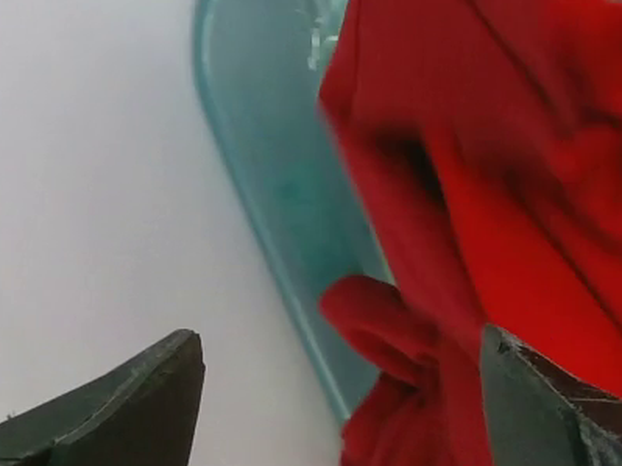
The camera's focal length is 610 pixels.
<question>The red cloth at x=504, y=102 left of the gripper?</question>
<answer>no</answer>
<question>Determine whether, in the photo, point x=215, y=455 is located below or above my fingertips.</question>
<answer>below</answer>
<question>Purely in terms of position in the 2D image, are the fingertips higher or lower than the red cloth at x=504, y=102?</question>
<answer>lower</answer>
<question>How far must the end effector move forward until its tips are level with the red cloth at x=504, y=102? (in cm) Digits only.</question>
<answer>10.8</answer>
